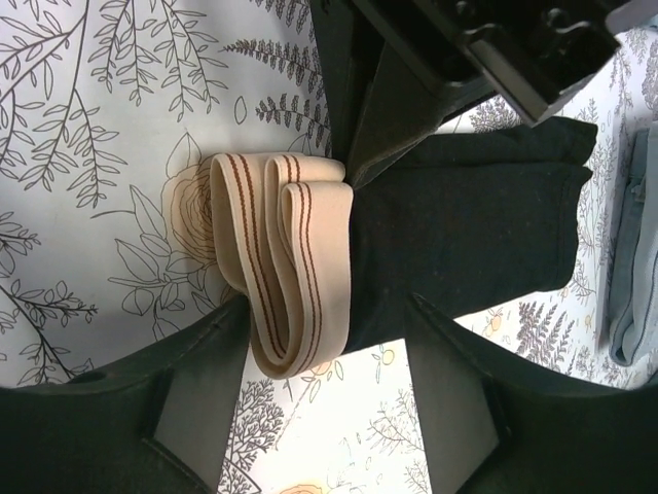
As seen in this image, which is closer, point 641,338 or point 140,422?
point 140,422

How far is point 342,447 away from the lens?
0.20 meters

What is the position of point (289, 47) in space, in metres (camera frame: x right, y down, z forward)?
(-0.015, -0.075, 0.149)

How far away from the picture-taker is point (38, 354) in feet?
0.39

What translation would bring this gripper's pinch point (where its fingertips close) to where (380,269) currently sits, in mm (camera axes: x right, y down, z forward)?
(23, -12, 18)

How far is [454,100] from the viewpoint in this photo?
0.284 feet

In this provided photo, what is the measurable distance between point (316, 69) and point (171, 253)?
8.9cm

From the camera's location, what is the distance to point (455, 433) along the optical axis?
0.08m

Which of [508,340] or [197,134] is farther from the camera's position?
[508,340]

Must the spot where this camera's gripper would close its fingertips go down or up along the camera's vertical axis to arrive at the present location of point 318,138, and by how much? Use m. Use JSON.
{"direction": "up", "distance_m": 0.064}

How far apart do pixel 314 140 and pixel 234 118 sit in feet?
0.11

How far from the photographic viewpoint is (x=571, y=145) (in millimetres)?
230

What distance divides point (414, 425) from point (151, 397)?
0.19 metres

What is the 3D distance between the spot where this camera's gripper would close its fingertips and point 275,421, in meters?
0.06

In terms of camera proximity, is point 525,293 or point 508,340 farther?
point 508,340

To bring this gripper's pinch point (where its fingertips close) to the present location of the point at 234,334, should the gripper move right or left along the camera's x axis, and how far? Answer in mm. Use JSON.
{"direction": "left", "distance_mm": 27}

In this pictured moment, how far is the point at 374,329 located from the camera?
17.4 centimetres

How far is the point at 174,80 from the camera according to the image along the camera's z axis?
12.8cm

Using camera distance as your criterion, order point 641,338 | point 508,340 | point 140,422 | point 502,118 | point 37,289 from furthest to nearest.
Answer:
point 641,338, point 508,340, point 502,118, point 37,289, point 140,422

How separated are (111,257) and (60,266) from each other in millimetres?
14

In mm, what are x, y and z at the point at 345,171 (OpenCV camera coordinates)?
(6, -29, 145)

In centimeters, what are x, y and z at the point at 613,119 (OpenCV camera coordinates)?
(22.0, -10.2, 31.0)

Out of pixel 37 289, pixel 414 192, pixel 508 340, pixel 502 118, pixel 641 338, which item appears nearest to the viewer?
pixel 37 289

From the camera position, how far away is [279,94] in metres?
0.15

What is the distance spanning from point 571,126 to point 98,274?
25.0cm

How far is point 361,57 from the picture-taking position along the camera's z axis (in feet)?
0.37

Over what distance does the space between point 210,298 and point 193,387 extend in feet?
0.21
